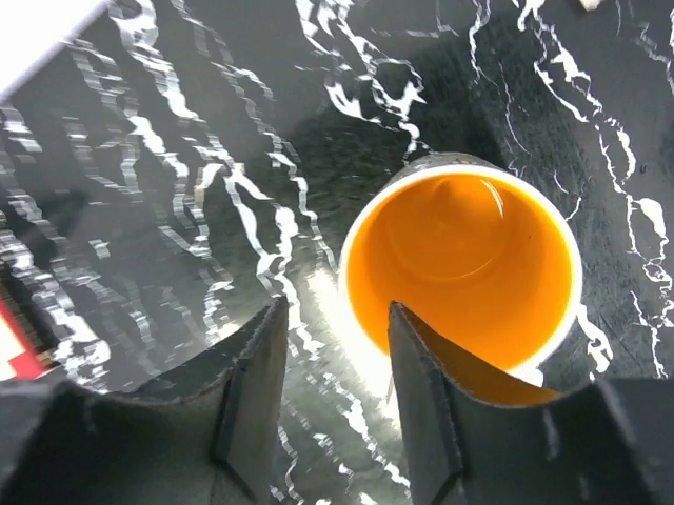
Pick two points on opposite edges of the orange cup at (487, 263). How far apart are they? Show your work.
Real size ≈ 8.5 cm
Endpoints: (345, 239), (581, 280)
Size in the image = √((581 - 345)² + (280 - 239)²) = 240 px
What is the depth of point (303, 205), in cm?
28.1
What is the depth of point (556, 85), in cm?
23.0
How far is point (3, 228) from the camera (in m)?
0.340
